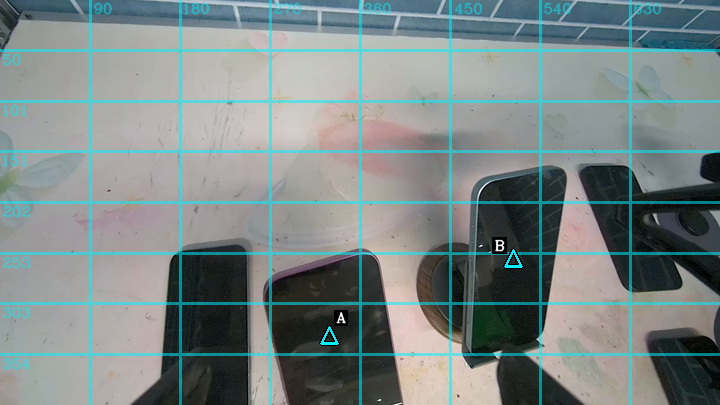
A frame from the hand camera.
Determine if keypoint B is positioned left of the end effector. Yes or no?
No.
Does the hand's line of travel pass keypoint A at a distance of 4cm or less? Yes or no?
No.
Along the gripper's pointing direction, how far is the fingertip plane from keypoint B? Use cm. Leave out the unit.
11.4
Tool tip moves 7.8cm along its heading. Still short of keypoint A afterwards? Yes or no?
No.
